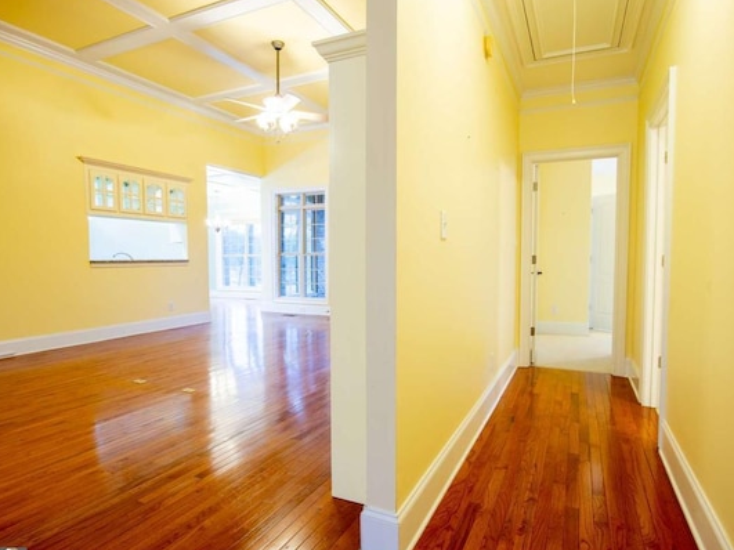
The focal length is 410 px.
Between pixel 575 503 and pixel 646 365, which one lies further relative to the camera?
pixel 646 365

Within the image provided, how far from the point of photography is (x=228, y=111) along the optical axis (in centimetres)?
667

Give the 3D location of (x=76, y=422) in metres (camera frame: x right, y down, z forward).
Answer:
(-1.88, 0.96, 2.72)

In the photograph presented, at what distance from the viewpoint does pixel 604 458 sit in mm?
2161

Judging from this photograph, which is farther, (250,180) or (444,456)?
(250,180)

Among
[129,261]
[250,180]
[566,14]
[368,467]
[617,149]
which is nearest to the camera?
[368,467]

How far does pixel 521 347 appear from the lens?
4.08 m

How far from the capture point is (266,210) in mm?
8077

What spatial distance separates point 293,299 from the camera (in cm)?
797

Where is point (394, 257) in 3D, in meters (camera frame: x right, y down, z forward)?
(0.10, -0.06, 1.39)

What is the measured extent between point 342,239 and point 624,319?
126 inches

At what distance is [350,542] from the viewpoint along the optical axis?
60.0 inches

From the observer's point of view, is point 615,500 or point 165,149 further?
point 165,149

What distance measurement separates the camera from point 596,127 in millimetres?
3739

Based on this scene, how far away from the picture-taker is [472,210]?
7.71 ft

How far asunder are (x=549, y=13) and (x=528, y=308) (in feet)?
8.20

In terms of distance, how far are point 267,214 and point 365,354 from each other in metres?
6.94

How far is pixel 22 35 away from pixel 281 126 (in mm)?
2655

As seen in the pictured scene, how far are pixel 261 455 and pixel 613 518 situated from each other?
5.57ft

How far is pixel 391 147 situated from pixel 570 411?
2.44 metres

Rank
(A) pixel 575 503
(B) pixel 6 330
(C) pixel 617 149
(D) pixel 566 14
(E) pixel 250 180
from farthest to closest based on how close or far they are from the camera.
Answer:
(E) pixel 250 180
(B) pixel 6 330
(C) pixel 617 149
(D) pixel 566 14
(A) pixel 575 503

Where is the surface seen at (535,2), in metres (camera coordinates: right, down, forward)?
(1.10, -1.77, 2.64)

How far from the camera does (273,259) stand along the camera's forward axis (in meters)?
8.10
